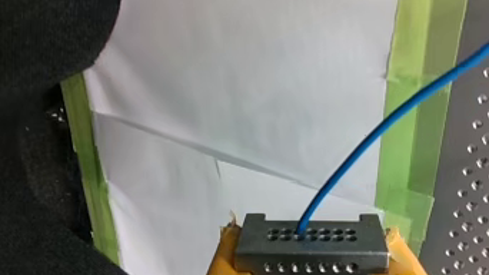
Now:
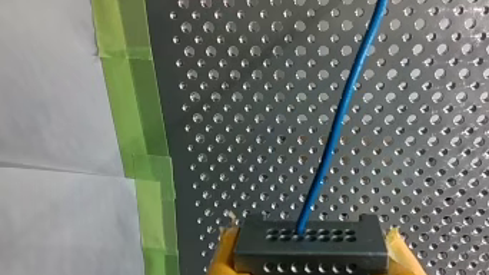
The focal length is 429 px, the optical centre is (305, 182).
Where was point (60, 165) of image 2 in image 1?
[309, 180]
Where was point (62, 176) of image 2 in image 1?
[307, 191]
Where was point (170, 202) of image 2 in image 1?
[418, 243]
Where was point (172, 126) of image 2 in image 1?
[447, 166]
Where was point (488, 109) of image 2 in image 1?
out of view
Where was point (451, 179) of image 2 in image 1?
out of view
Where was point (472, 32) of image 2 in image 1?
out of view
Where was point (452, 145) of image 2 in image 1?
out of view
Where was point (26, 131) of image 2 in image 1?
[284, 141]
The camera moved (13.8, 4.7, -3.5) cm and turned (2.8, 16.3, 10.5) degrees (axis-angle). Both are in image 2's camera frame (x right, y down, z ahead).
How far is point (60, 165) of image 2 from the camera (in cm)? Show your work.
Match in image 1: (309, 180)
Lens distortion: small
Corrected for the turn = (309, 180) rotated by (-2.8, -16.3, -10.5) degrees = (186, 212)
Disparity in x = 186 - 60 = 126 px
Pixels from centre = 186 - 305 = -119 px
Depth = (focal length · move right - pixels from centre · move ahead) / disparity = (429 · 13.8 - (-119) · (-3.5)) / 126 = (5920.2 - 416.5) / 126 = 5503.7 / 126 = 43.7 cm
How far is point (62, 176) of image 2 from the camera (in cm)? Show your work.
Match in image 1: (307, 191)
Lens distortion: small
Corrected for the turn = (307, 191) rotated by (-2.8, -16.3, -10.5) degrees = (186, 224)
Disparity in x = 186 - 62 = 124 px
Pixels from centre = 186 - 305 = -119 px
Depth = (focal length · move right - pixels from centre · move ahead) / disparity = (429 · 13.8 - (-119) · (-3.5)) / 124 = (5920.2 - 416.5) / 124 = 5503.7 / 124 = 44.4 cm
